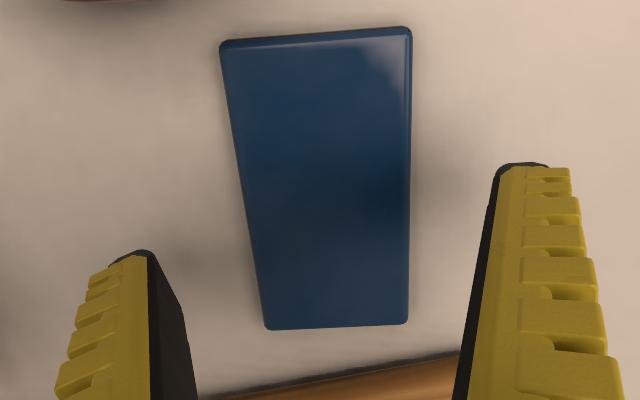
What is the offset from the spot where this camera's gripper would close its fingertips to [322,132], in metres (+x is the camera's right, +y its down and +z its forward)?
(-0.001, -0.039, 0.015)

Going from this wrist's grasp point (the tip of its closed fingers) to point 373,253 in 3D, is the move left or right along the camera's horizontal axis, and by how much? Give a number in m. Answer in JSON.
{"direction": "right", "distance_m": 0.020}

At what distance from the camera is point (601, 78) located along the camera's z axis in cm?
15.2

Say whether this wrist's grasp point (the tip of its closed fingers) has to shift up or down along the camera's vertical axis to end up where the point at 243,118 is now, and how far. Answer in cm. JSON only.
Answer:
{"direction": "up", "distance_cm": 4.4}

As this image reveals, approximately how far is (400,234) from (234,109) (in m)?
0.08

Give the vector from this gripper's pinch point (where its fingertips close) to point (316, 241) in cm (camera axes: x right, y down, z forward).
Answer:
(-0.3, 0.2, 3.4)

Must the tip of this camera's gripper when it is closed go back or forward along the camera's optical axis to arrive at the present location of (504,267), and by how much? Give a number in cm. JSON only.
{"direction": "back", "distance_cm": 5.5}

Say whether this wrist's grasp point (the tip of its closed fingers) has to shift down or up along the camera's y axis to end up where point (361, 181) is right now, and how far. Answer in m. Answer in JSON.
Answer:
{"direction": "up", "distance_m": 0.022}

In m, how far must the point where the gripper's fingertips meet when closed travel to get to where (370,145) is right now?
0.04

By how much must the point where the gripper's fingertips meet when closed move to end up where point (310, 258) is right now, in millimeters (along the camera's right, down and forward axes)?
(-6, 9, 37)

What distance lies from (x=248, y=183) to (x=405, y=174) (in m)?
0.06

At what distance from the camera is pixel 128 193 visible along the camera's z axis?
175mm

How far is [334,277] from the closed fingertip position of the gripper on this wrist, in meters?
0.04

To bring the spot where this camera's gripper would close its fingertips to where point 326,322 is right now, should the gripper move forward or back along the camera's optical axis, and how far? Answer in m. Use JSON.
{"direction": "forward", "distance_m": 0.052}

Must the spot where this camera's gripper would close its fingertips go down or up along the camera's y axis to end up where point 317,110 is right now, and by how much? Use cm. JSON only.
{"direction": "up", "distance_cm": 4.6}

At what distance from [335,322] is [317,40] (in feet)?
0.39

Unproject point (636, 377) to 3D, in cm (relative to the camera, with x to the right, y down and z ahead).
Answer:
(15.7, 8.8, 21.3)

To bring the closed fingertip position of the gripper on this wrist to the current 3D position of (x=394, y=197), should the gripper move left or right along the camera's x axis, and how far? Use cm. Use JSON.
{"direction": "right", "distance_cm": 2.7}

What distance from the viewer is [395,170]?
6.30 inches

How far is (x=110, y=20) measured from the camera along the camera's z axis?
0.15m
